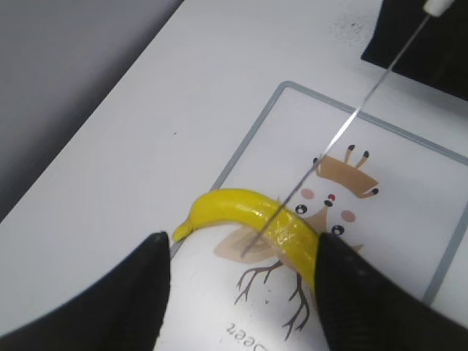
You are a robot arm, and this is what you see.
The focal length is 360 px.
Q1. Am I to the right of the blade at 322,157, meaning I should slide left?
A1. No

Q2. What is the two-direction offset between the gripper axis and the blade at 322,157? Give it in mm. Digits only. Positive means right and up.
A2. [81, -44]

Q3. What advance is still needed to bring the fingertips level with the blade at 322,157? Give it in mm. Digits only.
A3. 231

